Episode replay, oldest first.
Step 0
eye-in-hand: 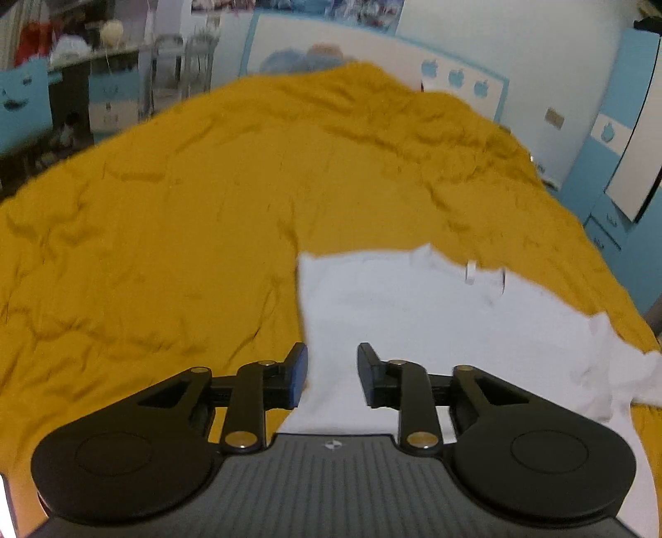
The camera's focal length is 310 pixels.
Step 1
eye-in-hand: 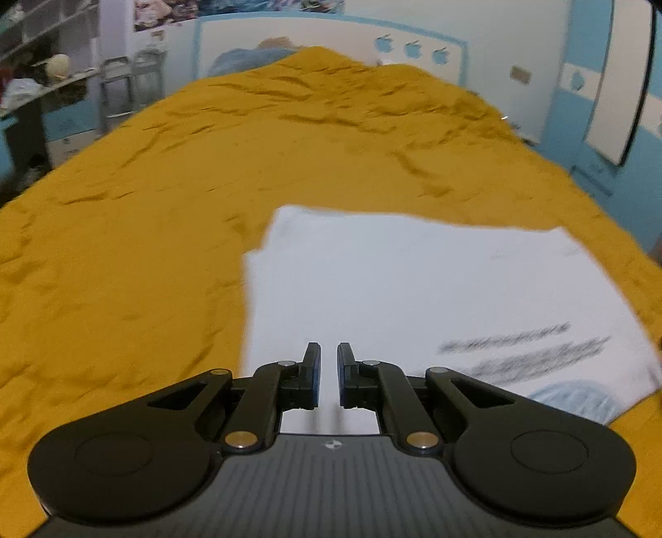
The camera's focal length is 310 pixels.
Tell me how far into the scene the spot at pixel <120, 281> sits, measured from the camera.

25.5cm

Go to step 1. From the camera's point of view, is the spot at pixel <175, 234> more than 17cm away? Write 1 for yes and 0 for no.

1

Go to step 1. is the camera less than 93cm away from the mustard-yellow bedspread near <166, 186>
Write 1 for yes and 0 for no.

1

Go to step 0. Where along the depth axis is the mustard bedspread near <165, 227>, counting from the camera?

35.4cm

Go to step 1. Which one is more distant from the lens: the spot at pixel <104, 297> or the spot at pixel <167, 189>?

The spot at pixel <167, 189>

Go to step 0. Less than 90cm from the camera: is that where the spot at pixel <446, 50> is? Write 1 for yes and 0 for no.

0

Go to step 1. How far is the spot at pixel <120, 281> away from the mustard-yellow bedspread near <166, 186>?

21.4cm

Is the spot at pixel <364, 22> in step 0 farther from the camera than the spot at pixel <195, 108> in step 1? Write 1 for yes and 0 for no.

1

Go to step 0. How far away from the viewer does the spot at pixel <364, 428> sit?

22.2cm

